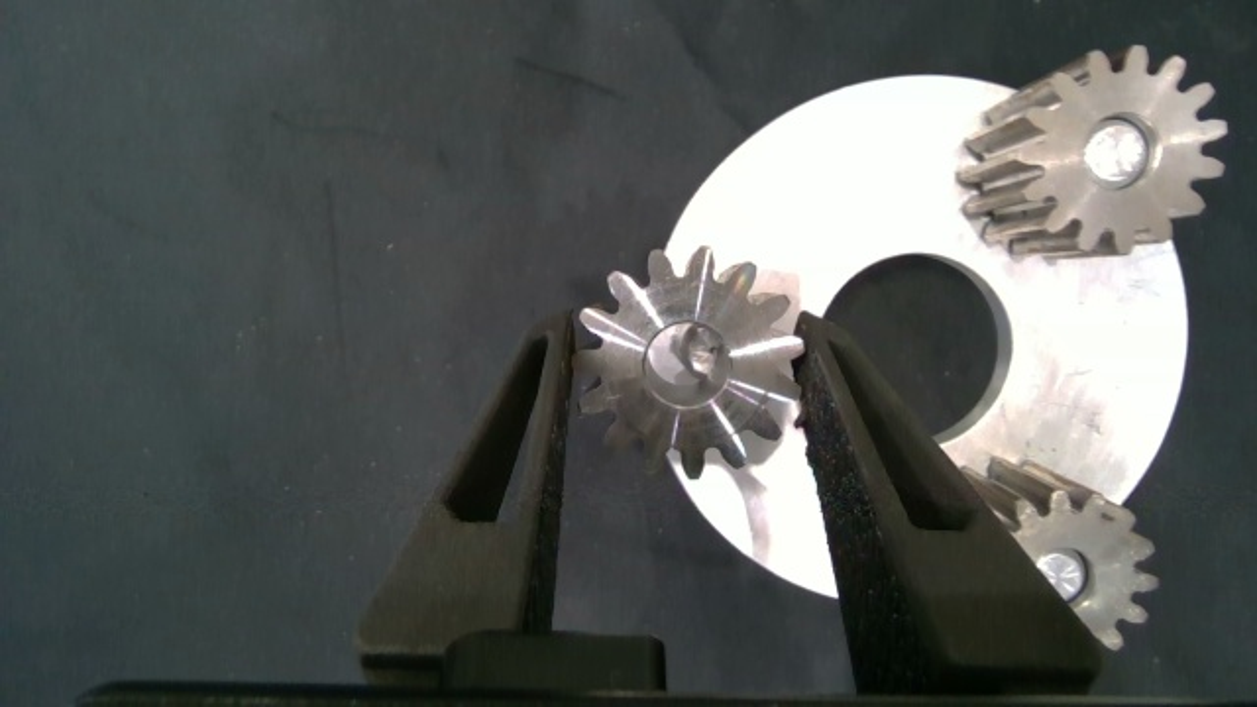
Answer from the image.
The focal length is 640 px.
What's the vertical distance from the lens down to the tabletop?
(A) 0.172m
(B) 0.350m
(A)
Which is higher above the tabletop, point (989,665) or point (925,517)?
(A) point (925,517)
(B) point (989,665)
(B)
